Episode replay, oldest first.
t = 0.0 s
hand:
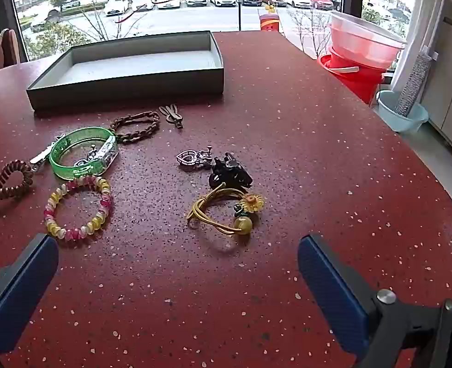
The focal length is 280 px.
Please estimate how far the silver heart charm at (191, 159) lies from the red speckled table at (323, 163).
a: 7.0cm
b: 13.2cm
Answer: b
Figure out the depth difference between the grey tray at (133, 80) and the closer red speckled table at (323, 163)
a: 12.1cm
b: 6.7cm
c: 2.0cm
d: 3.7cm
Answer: b
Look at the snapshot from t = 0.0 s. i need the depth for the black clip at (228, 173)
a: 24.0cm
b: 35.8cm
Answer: a
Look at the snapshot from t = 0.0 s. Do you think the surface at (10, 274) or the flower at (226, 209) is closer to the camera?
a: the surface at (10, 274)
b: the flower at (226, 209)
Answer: a
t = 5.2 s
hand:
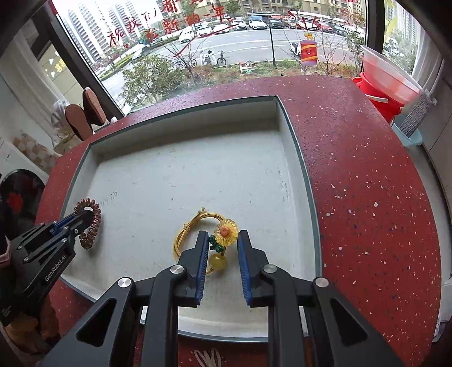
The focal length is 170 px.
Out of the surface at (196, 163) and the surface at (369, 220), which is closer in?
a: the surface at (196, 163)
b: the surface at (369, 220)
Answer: b
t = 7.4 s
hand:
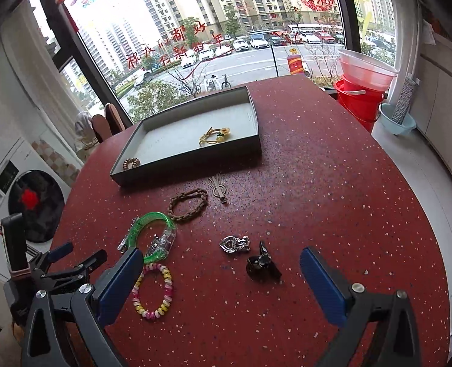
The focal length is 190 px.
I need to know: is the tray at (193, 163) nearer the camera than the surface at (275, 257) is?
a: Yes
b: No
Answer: b
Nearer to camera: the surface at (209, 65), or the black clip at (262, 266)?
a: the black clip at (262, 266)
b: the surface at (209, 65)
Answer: a
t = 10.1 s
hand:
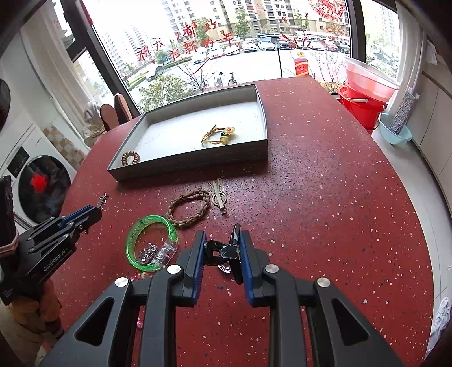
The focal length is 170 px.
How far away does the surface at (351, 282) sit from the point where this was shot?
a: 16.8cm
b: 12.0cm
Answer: b
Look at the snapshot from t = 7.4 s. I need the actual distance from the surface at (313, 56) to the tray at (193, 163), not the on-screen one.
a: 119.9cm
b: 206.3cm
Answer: a
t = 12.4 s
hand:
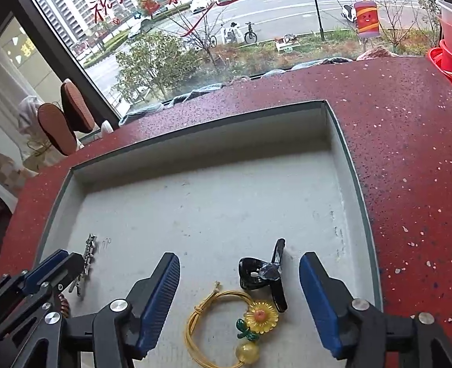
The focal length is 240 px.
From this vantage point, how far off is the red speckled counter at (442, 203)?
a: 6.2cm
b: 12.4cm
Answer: b
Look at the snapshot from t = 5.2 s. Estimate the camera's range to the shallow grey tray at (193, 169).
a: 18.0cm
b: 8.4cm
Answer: a
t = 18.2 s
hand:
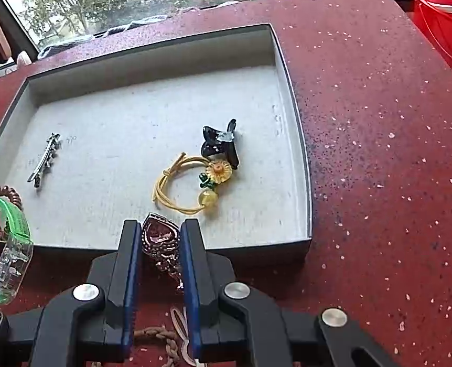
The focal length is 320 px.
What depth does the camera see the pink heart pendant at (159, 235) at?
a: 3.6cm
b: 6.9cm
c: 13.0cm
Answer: c
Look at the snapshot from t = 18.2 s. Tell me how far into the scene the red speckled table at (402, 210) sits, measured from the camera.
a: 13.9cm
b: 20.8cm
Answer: b
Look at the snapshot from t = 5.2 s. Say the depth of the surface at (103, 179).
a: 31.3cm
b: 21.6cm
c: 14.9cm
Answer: b
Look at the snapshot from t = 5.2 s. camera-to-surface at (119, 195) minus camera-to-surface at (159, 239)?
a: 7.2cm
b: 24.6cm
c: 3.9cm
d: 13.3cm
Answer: c
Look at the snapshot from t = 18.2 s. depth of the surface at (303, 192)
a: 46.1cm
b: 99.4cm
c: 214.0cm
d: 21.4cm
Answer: d
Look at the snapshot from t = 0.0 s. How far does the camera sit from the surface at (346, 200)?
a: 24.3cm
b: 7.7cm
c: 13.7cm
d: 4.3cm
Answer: a
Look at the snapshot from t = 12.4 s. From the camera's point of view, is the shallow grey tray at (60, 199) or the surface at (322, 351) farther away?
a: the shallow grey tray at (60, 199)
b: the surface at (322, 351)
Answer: a
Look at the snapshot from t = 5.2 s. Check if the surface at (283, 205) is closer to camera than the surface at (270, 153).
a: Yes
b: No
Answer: a
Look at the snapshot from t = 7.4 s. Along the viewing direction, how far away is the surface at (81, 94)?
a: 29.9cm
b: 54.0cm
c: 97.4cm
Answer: c
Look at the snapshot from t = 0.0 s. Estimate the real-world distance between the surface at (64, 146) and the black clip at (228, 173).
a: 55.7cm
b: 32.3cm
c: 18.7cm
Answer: c
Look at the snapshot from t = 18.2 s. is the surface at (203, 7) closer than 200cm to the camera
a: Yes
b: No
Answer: a
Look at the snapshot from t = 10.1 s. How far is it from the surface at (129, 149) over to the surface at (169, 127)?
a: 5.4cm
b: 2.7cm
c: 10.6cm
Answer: c
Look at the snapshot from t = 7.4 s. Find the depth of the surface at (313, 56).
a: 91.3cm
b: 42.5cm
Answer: a
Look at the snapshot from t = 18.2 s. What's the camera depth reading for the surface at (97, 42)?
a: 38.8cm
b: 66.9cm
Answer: a
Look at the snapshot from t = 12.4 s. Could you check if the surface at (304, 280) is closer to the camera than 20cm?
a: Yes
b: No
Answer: a
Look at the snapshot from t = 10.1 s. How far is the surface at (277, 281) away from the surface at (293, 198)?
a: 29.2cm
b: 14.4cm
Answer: b
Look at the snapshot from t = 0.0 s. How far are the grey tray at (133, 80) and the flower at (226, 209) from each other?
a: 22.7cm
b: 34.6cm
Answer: a
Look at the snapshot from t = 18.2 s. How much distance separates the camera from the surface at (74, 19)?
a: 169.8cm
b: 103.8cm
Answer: b
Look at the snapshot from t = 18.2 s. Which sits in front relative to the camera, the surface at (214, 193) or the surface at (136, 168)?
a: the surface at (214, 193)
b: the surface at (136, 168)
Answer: a
